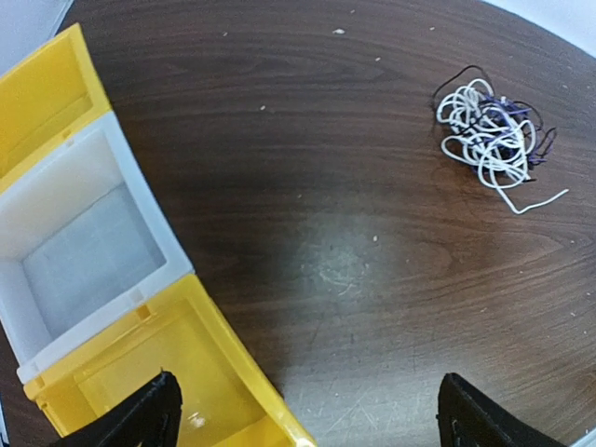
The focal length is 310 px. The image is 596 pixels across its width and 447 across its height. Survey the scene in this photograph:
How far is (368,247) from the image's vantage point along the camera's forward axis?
25.4 cm

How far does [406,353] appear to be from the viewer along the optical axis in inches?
9.45

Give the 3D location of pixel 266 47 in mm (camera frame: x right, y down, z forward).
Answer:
(-40, -191, 285)

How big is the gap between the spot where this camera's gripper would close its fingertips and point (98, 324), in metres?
0.12

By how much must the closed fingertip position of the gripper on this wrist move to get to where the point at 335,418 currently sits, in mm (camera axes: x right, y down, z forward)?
(23, 96, 127)

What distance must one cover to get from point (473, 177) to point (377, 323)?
0.587ft

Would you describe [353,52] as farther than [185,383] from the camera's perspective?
Yes

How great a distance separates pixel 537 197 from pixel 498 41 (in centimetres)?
26.0

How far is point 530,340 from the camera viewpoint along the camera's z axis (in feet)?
0.85

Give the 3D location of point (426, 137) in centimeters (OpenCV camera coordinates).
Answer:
(12.1, -9.5, 28.8)

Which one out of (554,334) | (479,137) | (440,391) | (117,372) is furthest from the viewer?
(554,334)

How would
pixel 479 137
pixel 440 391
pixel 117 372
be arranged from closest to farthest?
pixel 440 391, pixel 117 372, pixel 479 137

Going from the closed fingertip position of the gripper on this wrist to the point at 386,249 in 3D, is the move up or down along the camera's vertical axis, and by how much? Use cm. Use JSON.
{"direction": "up", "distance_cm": 3.9}

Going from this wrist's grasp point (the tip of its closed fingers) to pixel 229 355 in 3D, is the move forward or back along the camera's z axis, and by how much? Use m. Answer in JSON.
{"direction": "forward", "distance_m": 0.055}

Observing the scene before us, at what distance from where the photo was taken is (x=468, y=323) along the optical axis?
0.25 m

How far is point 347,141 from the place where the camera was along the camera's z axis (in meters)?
0.27

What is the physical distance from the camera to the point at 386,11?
0.33 meters

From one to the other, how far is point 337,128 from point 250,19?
0.563 ft

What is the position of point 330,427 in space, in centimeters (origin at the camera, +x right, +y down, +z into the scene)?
(1.9, 15.7, 21.8)

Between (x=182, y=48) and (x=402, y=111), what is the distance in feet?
0.78

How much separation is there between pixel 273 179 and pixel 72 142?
0.16 m

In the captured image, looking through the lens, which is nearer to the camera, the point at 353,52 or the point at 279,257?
the point at 279,257

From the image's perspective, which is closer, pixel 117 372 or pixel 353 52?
pixel 117 372

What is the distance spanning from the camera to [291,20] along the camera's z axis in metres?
0.30

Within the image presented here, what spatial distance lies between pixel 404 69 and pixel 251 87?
6.69 inches

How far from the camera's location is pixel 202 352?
217mm

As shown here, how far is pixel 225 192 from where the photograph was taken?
9.72 inches
